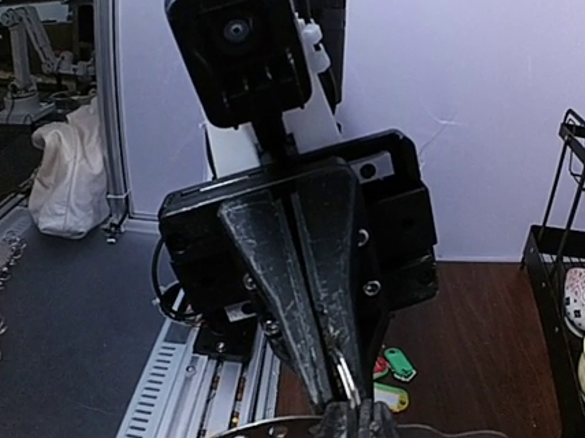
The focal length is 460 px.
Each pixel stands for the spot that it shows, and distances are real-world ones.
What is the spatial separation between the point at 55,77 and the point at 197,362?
997mm

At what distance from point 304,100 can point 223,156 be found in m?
0.048

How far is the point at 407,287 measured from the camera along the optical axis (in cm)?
17.8

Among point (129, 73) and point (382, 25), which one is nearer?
point (382, 25)

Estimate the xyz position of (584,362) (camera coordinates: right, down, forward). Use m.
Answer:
(0.301, 0.161, 0.408)

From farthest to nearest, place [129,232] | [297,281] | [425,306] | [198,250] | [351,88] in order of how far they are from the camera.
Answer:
[129,232], [351,88], [425,306], [198,250], [297,281]

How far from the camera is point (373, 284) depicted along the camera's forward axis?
0.525 ft

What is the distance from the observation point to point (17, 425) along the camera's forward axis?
408mm

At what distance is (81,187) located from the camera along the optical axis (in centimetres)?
70.0

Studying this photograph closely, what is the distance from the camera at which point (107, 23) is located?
0.638 m

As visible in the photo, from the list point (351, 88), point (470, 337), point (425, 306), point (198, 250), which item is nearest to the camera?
point (198, 250)

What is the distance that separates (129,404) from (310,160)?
0.406 m

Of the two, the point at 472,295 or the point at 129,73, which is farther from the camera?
the point at 129,73

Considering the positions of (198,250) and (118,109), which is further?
(118,109)

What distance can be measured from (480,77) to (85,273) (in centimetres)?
66.9

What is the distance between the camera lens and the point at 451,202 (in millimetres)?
746

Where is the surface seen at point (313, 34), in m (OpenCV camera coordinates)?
(0.006, -0.061, 0.146)

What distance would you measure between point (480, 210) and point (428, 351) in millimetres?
313

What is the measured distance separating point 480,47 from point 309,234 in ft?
2.031

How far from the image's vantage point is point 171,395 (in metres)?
0.475

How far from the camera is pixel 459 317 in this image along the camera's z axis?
59.7 centimetres

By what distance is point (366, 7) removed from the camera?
615 millimetres

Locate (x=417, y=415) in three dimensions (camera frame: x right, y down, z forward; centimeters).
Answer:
(12.8, 21.4, 45.6)
